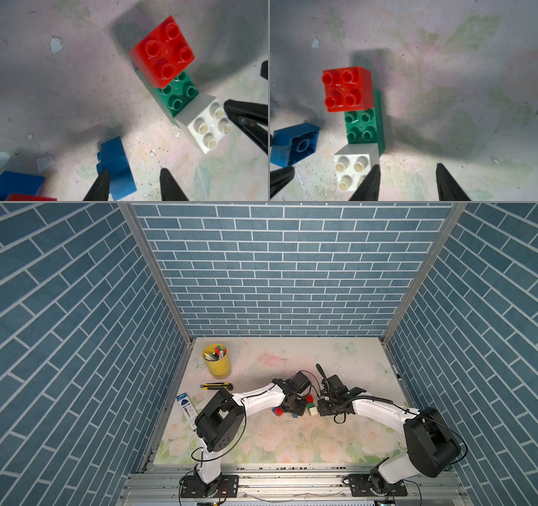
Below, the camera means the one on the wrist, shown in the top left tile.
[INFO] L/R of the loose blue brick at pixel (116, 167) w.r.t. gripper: left
